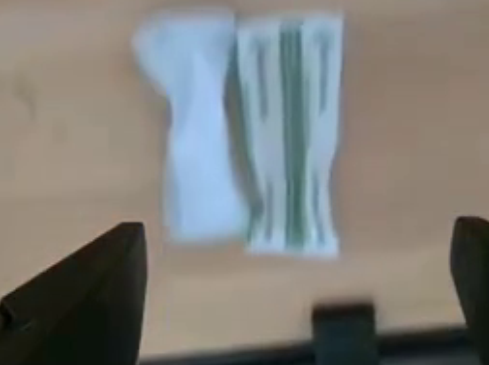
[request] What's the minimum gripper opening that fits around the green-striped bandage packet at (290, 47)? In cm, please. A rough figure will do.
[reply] around 3 centimetres
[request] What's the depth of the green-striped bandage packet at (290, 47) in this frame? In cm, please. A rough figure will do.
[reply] around 19 centimetres
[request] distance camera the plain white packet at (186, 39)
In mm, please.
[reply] around 188 millimetres
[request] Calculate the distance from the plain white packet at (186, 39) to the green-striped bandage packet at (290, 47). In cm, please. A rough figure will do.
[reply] around 3 centimetres
